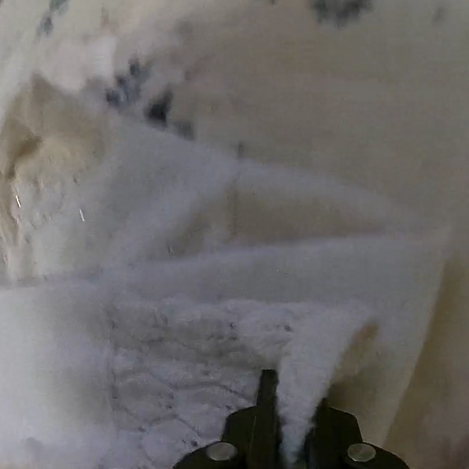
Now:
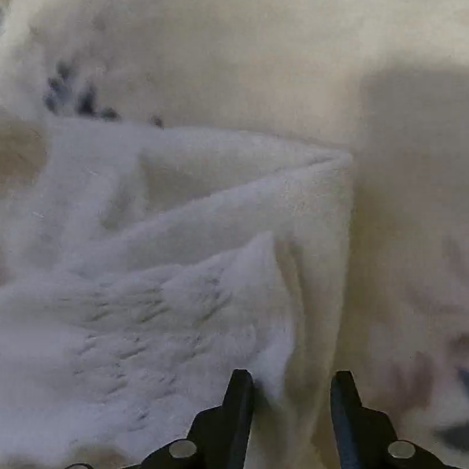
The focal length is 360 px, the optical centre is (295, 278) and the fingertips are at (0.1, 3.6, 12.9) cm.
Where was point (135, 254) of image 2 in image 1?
[204, 283]
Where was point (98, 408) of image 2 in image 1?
[136, 436]
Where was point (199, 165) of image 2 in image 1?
[292, 206]
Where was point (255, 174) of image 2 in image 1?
[351, 230]
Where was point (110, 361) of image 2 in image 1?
[161, 390]
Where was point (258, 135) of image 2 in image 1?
[360, 190]
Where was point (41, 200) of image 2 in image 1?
[92, 202]
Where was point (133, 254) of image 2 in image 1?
[202, 283]
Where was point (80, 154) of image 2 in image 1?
[145, 163]
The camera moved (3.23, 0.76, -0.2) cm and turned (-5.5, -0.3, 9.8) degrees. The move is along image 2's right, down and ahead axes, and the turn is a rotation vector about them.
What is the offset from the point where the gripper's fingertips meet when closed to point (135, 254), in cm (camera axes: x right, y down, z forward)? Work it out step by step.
In image 1: (204, 283)
Lens distortion: too large to triangulate
Depth by eye ≈ 13.7 cm
Right of the camera ≈ -6.6 cm
Down from the camera ≈ -1.0 cm
From the fingertips = (right, down, depth) − fingertips = (-6.6, -1.0, 13.7) − (0.1, 3.6, 12.9) = (-6.7, -4.6, 0.8) cm
Would the fingertips close on that exact spot? no
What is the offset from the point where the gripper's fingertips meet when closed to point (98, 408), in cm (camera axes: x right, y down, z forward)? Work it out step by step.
In image 1: (136, 436)
Lens distortion: too large to triangulate
Depth by eye ≈ 13.7 cm
Right of the camera ≈ -8.9 cm
Down from the camera ≈ 5.9 cm
From the fingertips = (right, down, depth) − fingertips = (-8.9, 5.9, 13.7) − (0.1, 3.6, 12.9) = (-9.0, 2.3, 0.8) cm
Would the fingertips close on that exact spot? no
